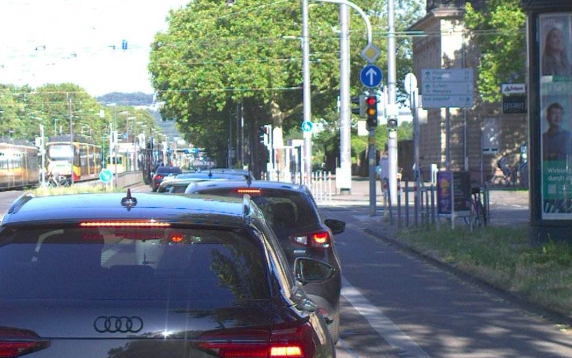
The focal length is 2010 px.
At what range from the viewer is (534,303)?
77.7 feet

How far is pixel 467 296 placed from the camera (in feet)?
82.8

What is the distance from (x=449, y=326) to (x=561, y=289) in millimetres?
3503

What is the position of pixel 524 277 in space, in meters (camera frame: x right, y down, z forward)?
(3.11, 1.27, 26.36)

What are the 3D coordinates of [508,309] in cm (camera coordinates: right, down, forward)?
(257, 150, 2331)

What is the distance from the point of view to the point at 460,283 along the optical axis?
91.2ft

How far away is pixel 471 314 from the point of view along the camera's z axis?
2223 cm

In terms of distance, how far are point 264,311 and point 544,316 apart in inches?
579

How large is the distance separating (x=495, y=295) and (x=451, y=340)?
644cm

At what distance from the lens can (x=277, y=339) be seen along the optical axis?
26.8 feet

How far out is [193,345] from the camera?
320 inches

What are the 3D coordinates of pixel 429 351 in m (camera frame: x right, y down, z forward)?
(1.27, 1.52, 17.84)

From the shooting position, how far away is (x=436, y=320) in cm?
2137

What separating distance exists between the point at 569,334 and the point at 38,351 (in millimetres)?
12039

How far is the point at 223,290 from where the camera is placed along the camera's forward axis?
27.1 feet

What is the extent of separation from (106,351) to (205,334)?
0.41 meters

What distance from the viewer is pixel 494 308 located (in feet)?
76.7
